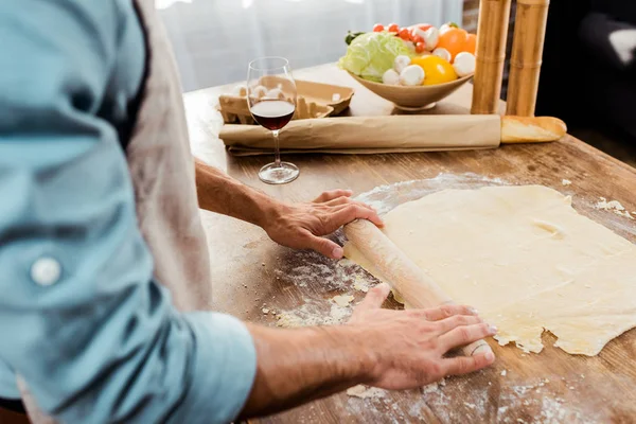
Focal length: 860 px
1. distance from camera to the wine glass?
1.5 metres.
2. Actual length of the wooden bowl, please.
0.2 metres.
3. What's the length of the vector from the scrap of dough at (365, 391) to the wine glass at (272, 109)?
0.6 metres.
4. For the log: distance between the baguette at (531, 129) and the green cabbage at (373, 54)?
0.3 metres.
